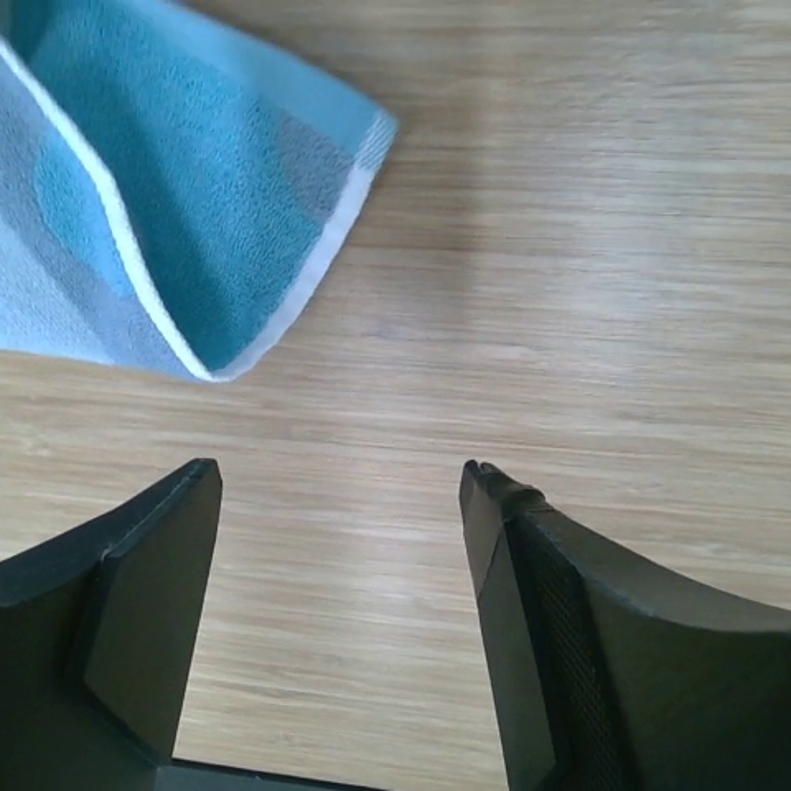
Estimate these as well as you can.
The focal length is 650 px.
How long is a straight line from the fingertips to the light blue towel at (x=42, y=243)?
I estimate 4.0 inches.
